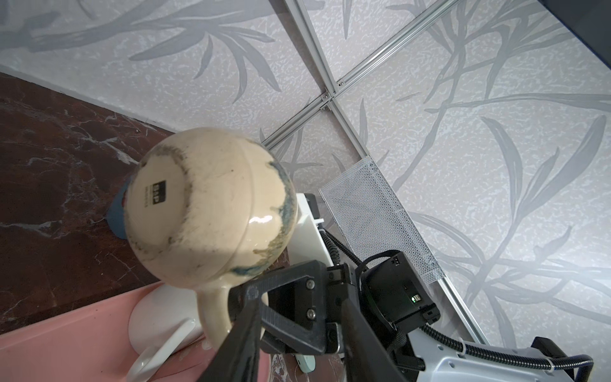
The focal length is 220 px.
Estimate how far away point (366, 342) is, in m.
0.069
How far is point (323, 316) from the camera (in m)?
0.177
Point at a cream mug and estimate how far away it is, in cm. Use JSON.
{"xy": [211, 201], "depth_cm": 10.4}
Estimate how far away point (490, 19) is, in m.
0.615
